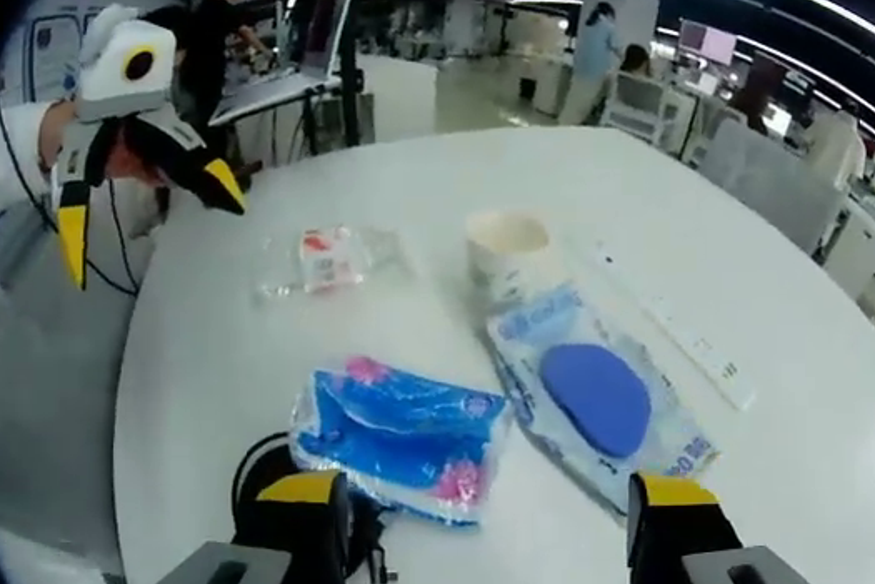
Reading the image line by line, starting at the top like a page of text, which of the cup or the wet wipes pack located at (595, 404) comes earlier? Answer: The cup.
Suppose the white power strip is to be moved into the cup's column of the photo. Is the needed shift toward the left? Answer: Yes.
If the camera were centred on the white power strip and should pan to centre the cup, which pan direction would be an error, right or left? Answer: Right.
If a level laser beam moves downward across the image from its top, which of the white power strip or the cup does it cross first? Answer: The cup.
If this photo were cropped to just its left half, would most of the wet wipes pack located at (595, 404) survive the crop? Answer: No.
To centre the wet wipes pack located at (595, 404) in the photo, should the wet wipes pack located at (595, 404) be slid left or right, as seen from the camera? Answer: Left.
